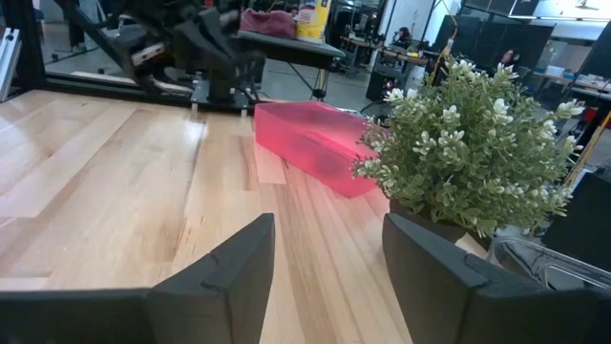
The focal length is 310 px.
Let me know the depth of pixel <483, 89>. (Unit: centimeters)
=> Estimated at 25.7 centimeters.
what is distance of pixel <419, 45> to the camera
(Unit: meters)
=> I'd say 4.649 meters.
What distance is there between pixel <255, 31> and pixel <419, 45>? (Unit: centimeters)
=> My estimate is 435.4 centimeters.
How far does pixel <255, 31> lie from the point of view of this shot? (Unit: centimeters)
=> The depth is 102.7 centimeters.
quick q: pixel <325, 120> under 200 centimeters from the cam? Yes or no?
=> yes
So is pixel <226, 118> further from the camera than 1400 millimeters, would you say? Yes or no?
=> no
